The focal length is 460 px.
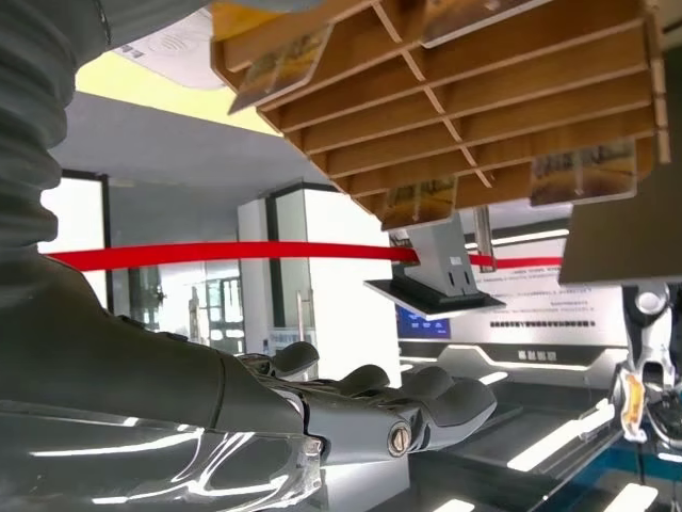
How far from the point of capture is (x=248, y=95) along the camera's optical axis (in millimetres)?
219

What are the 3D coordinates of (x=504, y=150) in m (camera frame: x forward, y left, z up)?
(0.270, -0.098, 0.063)

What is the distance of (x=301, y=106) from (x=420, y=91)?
0.071 meters

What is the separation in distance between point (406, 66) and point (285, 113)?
0.083 metres

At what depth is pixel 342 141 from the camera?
28.4 centimetres

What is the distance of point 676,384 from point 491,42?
2.005 metres

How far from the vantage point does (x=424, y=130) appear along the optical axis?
280mm

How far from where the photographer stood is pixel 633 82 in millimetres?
213

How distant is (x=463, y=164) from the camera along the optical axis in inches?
11.27

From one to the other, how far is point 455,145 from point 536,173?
0.050 m

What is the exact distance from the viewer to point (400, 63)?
236 mm

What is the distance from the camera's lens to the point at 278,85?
0.205 meters

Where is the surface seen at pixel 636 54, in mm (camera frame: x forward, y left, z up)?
(192, -129, 88)

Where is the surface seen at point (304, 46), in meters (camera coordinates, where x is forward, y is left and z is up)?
(0.212, 0.017, 0.096)

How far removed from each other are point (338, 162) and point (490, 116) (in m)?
0.107

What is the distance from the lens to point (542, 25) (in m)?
0.198

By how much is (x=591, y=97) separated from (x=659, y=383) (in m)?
1.907

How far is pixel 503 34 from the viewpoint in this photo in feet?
0.681
